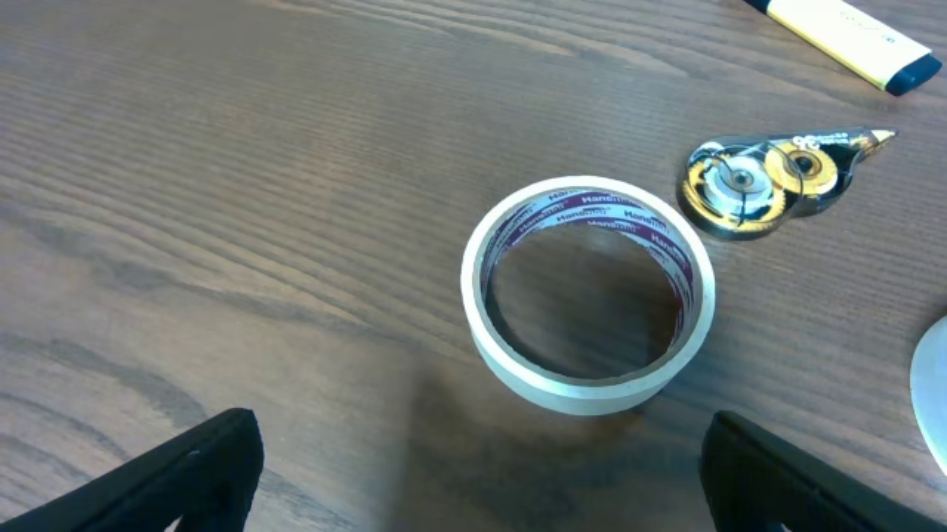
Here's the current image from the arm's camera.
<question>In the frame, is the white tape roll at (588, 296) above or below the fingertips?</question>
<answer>The white tape roll at (588, 296) appears above the fingertips in the frame.</answer>
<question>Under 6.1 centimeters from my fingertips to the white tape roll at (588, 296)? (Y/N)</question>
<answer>N</answer>
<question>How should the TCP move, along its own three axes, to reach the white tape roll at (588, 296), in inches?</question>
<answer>The fingertips will meet the white tape roll at (588, 296) after a gripper-frame move of 1.8 inches right, 1.0 inches down and 3.9 inches forward.</answer>
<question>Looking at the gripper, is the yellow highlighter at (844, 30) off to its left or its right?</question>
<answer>Right.</answer>
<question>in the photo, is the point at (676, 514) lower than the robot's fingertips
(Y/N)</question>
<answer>Y.</answer>
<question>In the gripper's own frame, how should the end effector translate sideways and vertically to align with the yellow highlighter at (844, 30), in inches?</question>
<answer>It's 7.3 inches right and 2.9 inches up in the gripper's frame.</answer>
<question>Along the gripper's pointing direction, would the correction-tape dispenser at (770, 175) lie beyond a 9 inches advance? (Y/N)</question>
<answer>N</answer>
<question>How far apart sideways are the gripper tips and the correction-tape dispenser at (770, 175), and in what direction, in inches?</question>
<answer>Looks like 4.9 inches right.</answer>
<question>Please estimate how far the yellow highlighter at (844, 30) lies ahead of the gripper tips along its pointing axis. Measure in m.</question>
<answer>Close to 0.198 meters.</answer>
